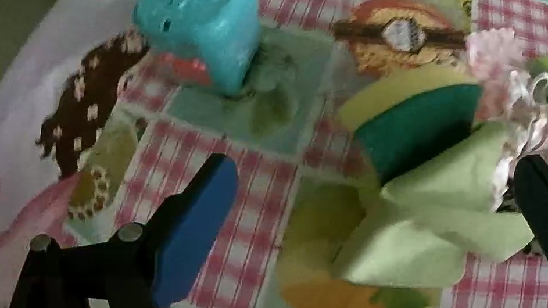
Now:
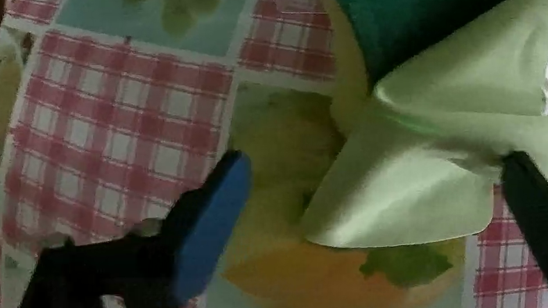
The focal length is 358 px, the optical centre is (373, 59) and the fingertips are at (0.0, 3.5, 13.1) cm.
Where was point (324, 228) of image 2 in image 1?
[347, 269]
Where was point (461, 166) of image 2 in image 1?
[441, 238]
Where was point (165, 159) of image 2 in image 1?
[247, 217]
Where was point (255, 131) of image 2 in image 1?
[309, 205]
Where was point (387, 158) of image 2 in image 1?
[390, 229]
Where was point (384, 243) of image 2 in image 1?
[386, 284]
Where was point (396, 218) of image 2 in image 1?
[394, 267]
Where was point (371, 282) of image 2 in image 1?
out of view
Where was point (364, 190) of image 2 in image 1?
[374, 247]
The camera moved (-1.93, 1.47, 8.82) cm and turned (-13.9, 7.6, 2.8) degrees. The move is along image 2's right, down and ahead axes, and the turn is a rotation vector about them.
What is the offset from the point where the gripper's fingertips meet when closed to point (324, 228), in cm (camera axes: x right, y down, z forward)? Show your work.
Match in image 1: (347, 269)
Lens distortion: too large to triangulate
Depth by eye: about 12.2 cm
Right of the camera: about -1.8 cm
Down from the camera: about 6.3 cm
Offset = (right, down, depth) - fingertips = (-1.8, 6.3, 12.2) - (0.0, 3.5, 13.1) = (-1.8, 2.8, -0.9) cm
Between the fingers? no
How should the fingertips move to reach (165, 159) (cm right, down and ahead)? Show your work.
Match in image 1: (247, 217)
Lens distortion: too large to triangulate
Depth by eye: about 13.1 cm
Right of the camera: about -9.0 cm
Down from the camera: about 4.3 cm
Offset = (right, down, depth) - fingertips = (-9.0, 4.3, 13.1) - (0.0, 3.5, 13.1) = (-9.0, 0.8, 0.0) cm
Between the fingers? no
